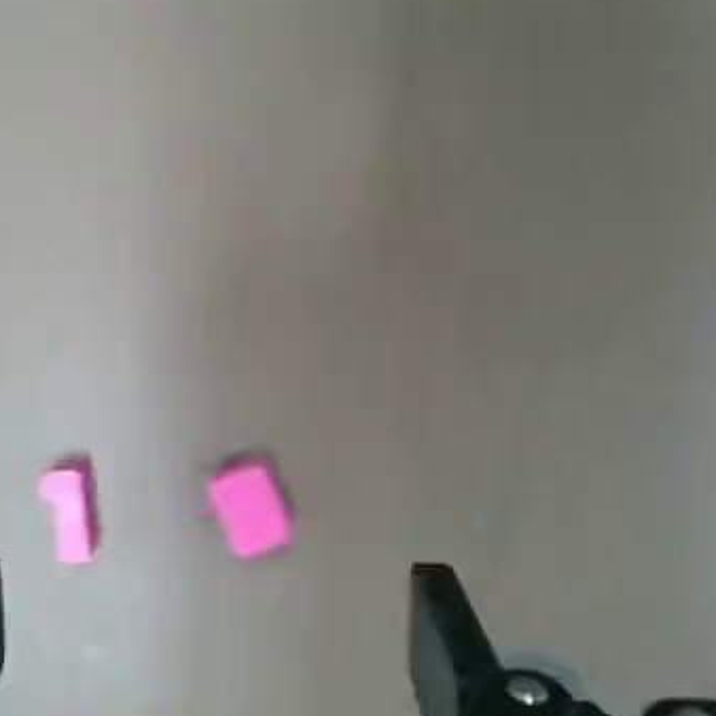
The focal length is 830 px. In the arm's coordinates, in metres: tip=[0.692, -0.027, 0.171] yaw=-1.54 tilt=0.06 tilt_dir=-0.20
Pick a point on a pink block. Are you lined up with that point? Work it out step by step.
Pink block: pixel (242, 492)
Spot straight below the gripper: (233, 419)
Error right in the image ≈ 0.004 m
Error up in the image ≈ -0.026 m
Image right, in the arm's axes = (cos(yaw), sin(yaw)) = (cos(-1.54), sin(-1.54)) = (0.031, -1.000)
Image up, in the arm's axes = (-sin(yaw), cos(yaw)) = (1.000, 0.031)
Move = error right * image right + error up * image up = 0.004 * (0.031, -1.000) + (-0.026) * (1.000, 0.031) = (-0.026, -0.005) m
Goal = tip + move = (0.692, -0.027) + (-0.026, -0.005) = (0.666, -0.032) m
Distance to move = sqrt((-0.026)^2 + (-0.005)^2) = 0.026 m
Lined up (within 0.02 m)? 0.026 >= 0.02, so no
